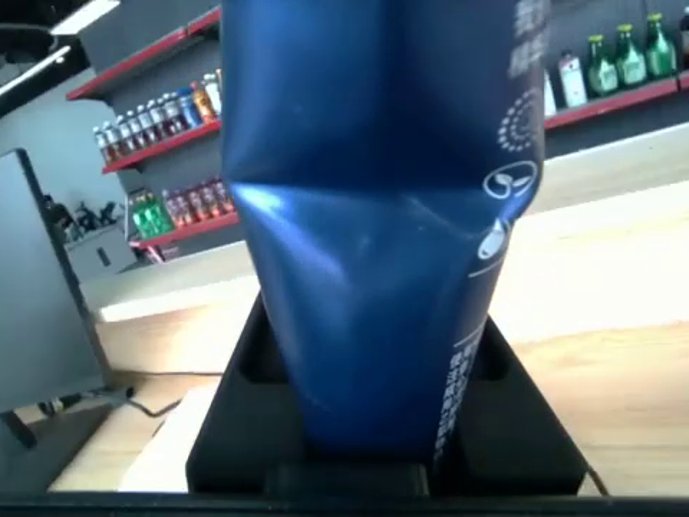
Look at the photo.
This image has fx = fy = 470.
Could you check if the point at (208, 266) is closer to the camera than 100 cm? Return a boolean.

True

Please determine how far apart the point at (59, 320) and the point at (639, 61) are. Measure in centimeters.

~168.3 cm.

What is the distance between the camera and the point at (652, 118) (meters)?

~1.518 m.

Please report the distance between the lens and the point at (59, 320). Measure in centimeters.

~52.3 cm.

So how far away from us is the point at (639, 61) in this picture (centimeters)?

~146.0 cm.

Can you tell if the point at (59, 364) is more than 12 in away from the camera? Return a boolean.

True

